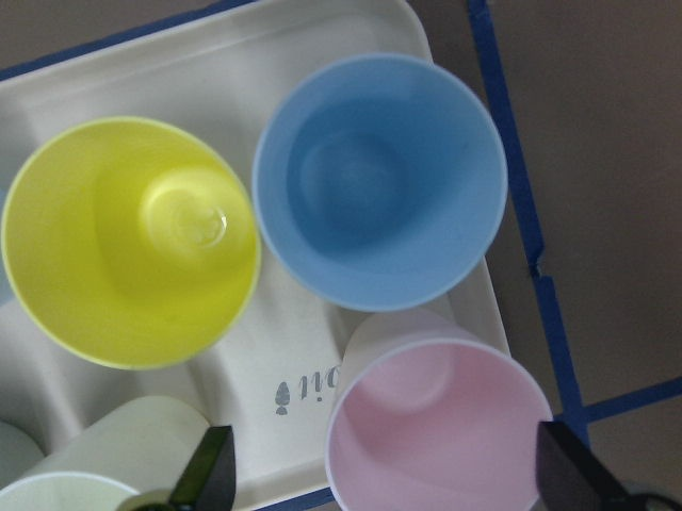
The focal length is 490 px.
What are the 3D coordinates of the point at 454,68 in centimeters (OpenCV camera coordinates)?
(5.0, -8.6, 22.6)

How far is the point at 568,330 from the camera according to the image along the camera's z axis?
0.249 metres

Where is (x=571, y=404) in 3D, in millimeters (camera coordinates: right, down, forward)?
(118, 76, 255)

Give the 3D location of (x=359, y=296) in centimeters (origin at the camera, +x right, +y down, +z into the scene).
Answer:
(0.5, 1.3, 15.9)

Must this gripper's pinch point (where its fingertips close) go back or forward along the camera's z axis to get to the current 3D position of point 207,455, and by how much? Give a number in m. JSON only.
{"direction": "back", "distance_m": 0.033}

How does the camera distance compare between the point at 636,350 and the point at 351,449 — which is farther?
the point at 636,350

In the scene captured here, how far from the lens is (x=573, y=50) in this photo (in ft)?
0.744

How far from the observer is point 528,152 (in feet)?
0.765

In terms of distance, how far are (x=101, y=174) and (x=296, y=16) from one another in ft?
0.350

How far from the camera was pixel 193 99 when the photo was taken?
0.219m

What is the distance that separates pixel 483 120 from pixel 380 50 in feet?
0.299

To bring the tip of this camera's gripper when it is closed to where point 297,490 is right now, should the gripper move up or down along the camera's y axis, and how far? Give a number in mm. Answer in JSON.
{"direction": "down", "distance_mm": 60}

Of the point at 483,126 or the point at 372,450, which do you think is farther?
the point at 372,450

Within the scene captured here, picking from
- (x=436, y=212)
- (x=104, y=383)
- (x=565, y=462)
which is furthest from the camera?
(x=104, y=383)

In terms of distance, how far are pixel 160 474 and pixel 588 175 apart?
0.226m

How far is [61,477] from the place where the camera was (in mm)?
160

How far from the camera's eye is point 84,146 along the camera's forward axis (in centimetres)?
15.4

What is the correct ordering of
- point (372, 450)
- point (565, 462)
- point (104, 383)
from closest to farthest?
point (565, 462)
point (372, 450)
point (104, 383)

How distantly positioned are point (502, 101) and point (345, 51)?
7.6 cm

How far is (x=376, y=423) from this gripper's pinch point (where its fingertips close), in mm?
79

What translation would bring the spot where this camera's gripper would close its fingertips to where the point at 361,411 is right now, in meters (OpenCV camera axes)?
(-0.004, 0.016, 0.074)

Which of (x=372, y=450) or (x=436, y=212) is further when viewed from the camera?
(x=372, y=450)

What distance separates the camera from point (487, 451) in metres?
0.198

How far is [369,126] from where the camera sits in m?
0.213

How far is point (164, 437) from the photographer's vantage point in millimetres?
201

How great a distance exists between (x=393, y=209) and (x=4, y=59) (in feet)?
0.602

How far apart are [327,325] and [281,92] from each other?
4.32 inches
